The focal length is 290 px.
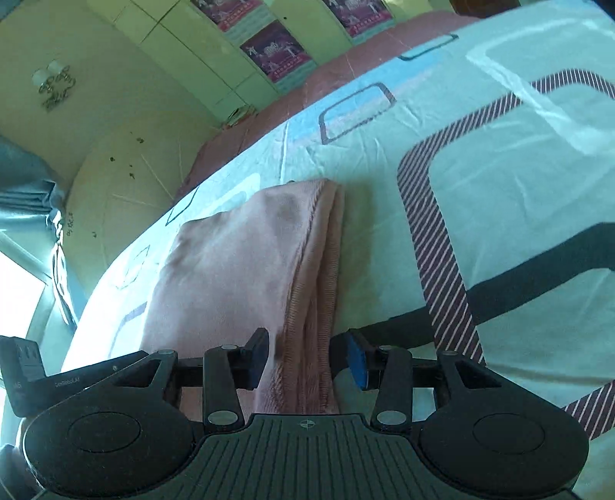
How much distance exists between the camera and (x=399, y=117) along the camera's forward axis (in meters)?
0.261

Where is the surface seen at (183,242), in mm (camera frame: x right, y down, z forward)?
(-159, -30, 339)

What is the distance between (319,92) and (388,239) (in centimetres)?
121.5

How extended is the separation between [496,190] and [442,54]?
0.272 metres

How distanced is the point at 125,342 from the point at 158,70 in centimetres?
235.9

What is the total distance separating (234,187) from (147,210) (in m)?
1.215

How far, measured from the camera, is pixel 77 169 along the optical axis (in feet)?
3.412

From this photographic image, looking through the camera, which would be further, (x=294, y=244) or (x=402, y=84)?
(x=402, y=84)

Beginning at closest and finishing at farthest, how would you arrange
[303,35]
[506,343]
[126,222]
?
[506,343] < [126,222] < [303,35]

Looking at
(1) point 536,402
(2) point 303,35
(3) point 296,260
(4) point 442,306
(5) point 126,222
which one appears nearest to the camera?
(1) point 536,402

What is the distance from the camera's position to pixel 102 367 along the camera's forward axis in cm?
20.7

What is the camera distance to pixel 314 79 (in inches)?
51.79

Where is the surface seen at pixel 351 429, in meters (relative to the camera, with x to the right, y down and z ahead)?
(0.009, 0.035, 0.054)

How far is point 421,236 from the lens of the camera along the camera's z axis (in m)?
0.181

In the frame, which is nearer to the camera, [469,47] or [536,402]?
[536,402]

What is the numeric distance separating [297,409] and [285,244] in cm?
12.1

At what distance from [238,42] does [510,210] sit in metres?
2.376

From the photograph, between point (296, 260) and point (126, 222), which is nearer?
point (296, 260)

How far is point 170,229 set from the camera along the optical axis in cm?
53.7

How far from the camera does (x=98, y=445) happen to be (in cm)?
3.8

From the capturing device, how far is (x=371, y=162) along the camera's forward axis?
25.2 centimetres

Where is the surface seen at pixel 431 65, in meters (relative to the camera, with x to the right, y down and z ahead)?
(0.158, -0.259, 0.277)

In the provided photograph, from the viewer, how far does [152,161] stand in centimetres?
146.4
